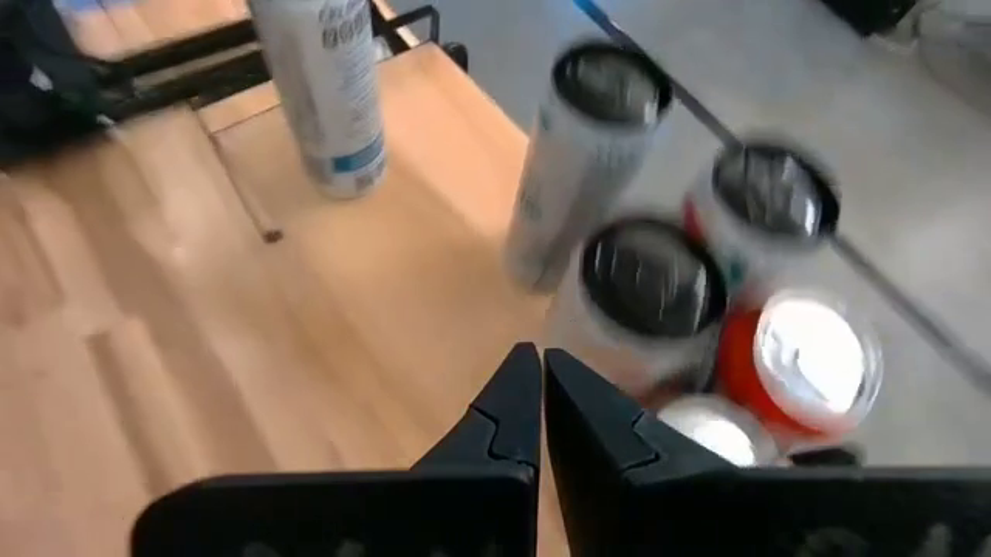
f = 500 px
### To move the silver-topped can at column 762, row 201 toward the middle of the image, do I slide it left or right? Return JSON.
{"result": "left"}

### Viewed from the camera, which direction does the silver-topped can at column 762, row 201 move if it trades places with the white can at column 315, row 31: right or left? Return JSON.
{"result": "left"}

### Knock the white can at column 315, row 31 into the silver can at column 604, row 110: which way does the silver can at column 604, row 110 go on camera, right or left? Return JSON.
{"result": "right"}

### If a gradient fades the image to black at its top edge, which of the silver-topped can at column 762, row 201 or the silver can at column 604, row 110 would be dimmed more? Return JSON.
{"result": "the silver can"}

